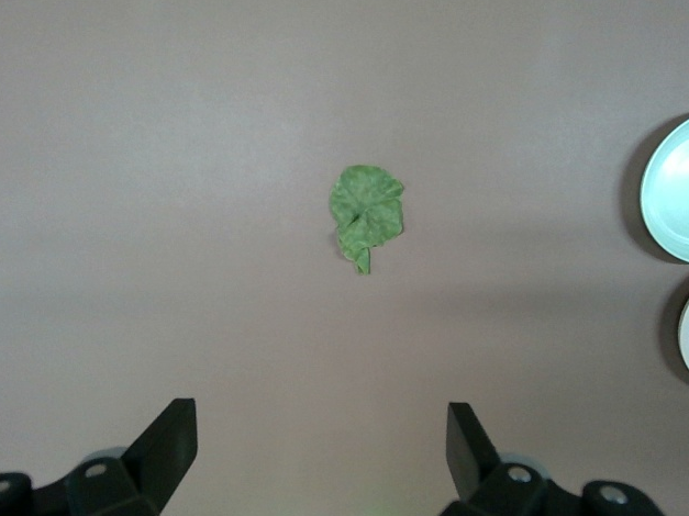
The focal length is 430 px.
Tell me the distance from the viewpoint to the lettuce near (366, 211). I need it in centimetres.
Roughly 58 centimetres.
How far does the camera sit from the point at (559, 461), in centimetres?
Maybe 63 centimetres.
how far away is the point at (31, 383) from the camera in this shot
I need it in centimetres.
I'd estimate 67 centimetres.
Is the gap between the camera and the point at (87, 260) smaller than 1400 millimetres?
yes
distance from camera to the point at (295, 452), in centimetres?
66 centimetres.
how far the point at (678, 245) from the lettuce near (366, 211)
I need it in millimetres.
Straight line: 412 millimetres.
